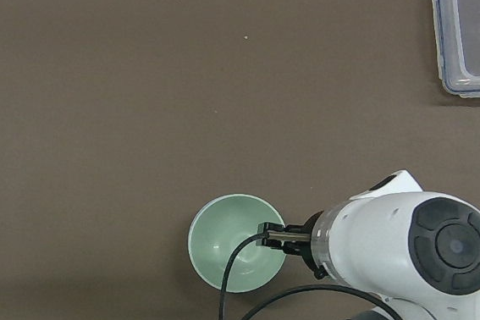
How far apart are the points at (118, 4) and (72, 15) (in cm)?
7.2
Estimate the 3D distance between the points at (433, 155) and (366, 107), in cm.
12.2
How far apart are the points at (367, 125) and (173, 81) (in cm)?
30.1
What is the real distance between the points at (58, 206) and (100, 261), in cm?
10.2
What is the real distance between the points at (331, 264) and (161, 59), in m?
0.48
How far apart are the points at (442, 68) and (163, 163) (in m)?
0.44
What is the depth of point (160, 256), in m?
0.85
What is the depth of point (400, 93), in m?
0.88
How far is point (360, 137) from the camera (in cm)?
87.3
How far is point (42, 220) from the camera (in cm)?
85.3
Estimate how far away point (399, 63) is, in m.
0.88
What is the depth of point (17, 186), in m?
0.86
